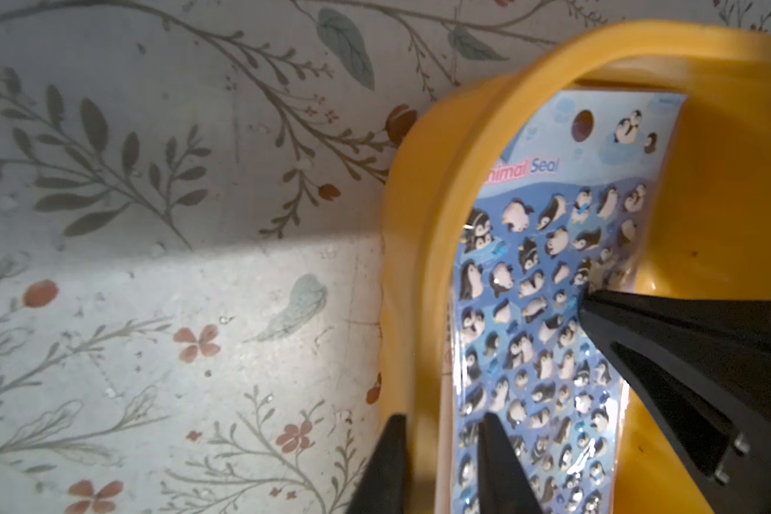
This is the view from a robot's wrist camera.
Operator: Sideways and up-down adjustment to point the claw at the blue penguin sheet at <554, 232>? (in inches)
Robot: right 1.6, up 0.7
Operator: How deep is the blue penguin sheet at <554, 232> relative to the fingertips, in the gripper's pointing direction? (in inches)
Robot: 2.4
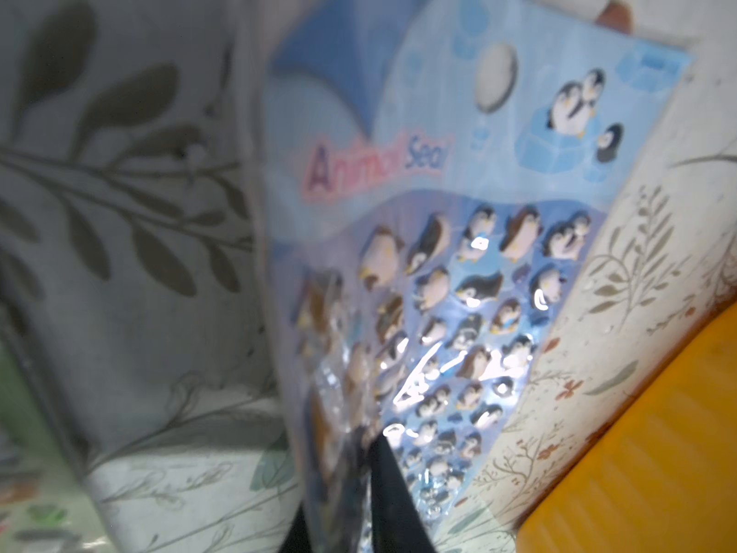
Operator: Sideways and up-down adjustment to point the claw at the blue penguin sheet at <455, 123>? (in inches)
Robot: right 0.8, up 3.4
